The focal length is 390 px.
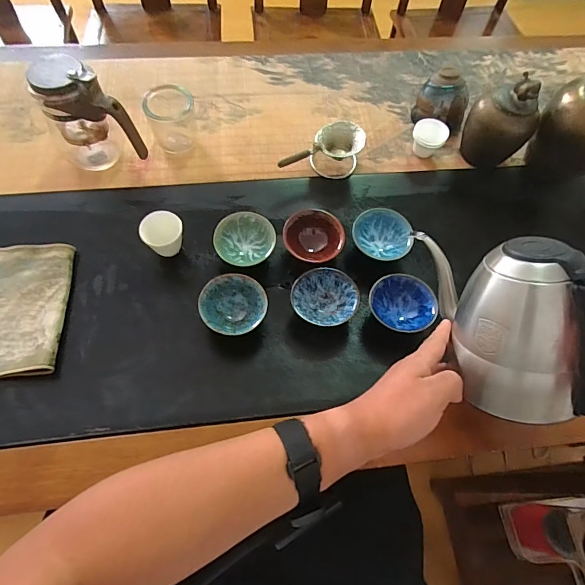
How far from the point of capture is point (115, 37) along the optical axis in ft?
4.35

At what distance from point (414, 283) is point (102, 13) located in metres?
1.43

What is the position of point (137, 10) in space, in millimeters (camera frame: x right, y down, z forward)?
(-515, -937, 1308)

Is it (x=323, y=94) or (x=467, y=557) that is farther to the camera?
(x=467, y=557)

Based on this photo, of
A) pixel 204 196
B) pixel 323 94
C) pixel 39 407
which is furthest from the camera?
pixel 323 94

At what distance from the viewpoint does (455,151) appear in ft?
2.19

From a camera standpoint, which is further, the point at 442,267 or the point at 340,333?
the point at 340,333

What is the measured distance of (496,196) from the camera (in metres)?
0.66

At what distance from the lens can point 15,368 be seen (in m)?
0.47

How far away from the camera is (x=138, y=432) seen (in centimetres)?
44.4

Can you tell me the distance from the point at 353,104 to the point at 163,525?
27.12 inches

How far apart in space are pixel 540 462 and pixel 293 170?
1.07m

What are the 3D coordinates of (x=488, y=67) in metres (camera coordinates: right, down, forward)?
(0.386, -0.442, 0.776)

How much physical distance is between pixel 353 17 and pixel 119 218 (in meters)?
1.22

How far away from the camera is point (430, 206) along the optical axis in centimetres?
62.9

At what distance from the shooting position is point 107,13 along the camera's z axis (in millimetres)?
1288

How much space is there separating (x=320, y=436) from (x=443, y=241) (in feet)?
1.28

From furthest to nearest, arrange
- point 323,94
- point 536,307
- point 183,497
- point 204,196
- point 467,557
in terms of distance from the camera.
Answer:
point 467,557 > point 323,94 > point 204,196 > point 536,307 > point 183,497

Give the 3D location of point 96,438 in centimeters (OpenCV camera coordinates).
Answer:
(-21.5, 16.0, 43.3)

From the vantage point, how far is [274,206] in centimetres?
60.7

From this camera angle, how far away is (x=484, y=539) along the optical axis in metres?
0.96

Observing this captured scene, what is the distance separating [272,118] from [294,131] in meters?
0.05

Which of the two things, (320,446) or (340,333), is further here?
(340,333)
